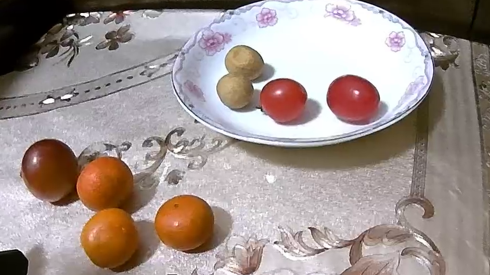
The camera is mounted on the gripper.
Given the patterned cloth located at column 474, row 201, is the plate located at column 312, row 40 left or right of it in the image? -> left
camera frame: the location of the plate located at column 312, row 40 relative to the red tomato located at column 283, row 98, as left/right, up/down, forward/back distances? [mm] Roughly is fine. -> right 31 mm / up 67 mm / forward 66 mm
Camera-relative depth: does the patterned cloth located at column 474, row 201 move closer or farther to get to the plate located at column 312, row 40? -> farther
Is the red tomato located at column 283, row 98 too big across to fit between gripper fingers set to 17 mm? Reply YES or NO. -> YES
